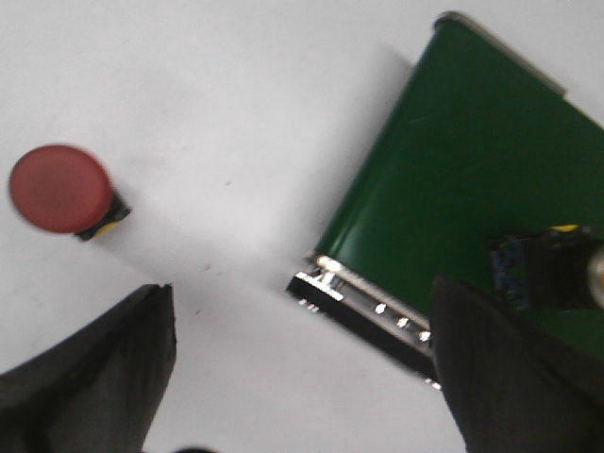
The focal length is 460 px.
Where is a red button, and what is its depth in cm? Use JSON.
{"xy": [59, 186], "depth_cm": 19.2}
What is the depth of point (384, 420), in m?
0.300
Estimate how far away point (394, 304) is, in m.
0.229
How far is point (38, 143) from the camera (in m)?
0.258
